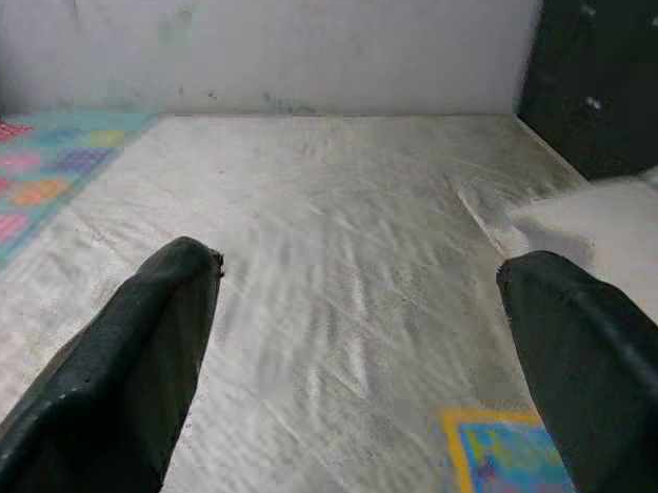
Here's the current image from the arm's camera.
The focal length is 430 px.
depth separation the spot at (556, 271) to the spot at (138, 138)	1228 mm
closest to lens, the spot at (446, 175) or the spot at (373, 427)	the spot at (373, 427)
the spot at (535, 479) range from camera	473 mm
closer one (the spot at (634, 327), the spot at (193, 185))	the spot at (634, 327)
estimated 3D distance, the spot at (446, 175) to the spot at (556, 271)	1054 mm
distance the spot at (634, 327) to the spot at (138, 138)	1438 mm
